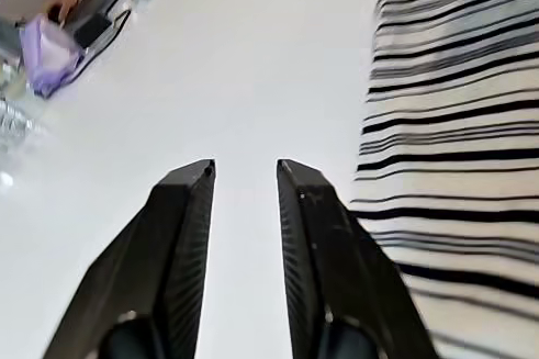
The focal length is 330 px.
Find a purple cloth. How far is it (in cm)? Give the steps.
Pixel: (51, 49)
Opposite edges: (25, 71), (69, 35)
Apparent size = sqrt((69 - 25)^2 + (71 - 35)^2) = 57 px
Physical size: about 11.2 cm
Depth = focal length * physical size / apparent size = 330 * 11.2 / 57 = 64.8 cm
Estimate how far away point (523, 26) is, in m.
0.166
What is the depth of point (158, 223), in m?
0.066
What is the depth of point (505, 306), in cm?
10.9
